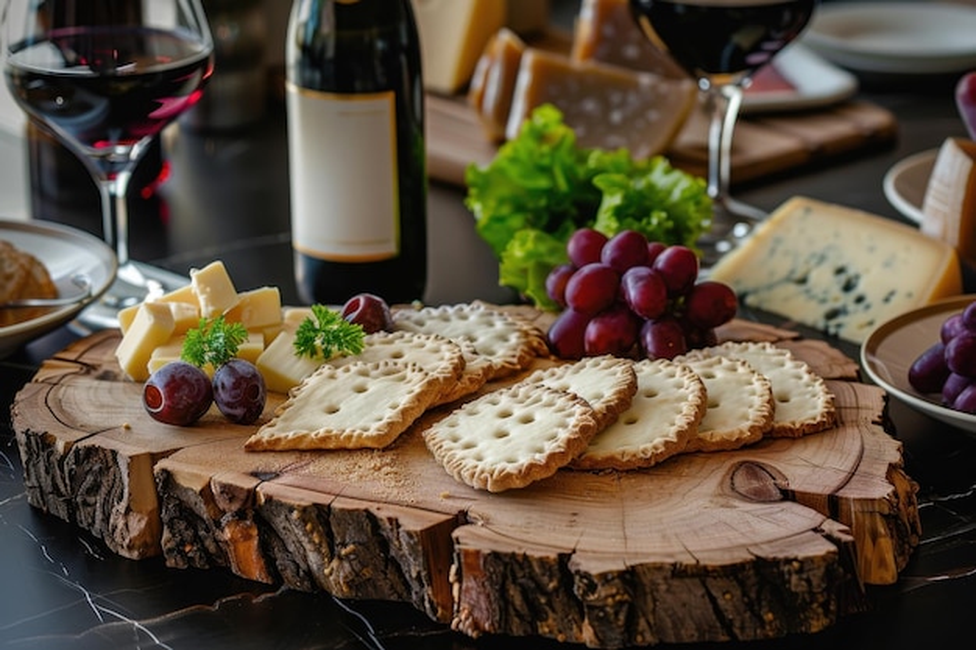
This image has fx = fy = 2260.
**Question:** how about the green herb garnish near [574, 201], is it farther than 0.8 m from the camera
Answer in JSON.
**Answer:** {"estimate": true}

**Question:** how about the bunch of red grapes near [633, 298], is it farther than 0.51 m from the camera
Answer in JSON.
**Answer:** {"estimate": true}

**Question:** how about the white plate near [803, 83], is it farther than 1 m from the camera
Answer in JSON.
**Answer:** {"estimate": true}

**Question:** how about the hard cheese block near [839, 268], is it farther than 0.6 m from the camera
Answer in JSON.
**Answer:** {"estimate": true}

**Question:** how about the spot at pixel [220, 426], is it farther than 2.2 m from the camera
Answer in JSON.
**Answer:** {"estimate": false}

**Question:** how about the cracker near [348, 407], is it farther than 0.5 m from the camera
Answer in JSON.
**Answer:** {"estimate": true}

**Question:** Which object, the spot at pixel [657, 329] or the spot at pixel [898, 33], has more distance to the camera? Answer in JSON.
**Answer:** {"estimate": "spot at pixel [898, 33]"}

**Question:** how far away is the white cheese cube near [144, 339] from the camera in this shot
Use meters. Answer in JSON.
**Answer:** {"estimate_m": 1.028}

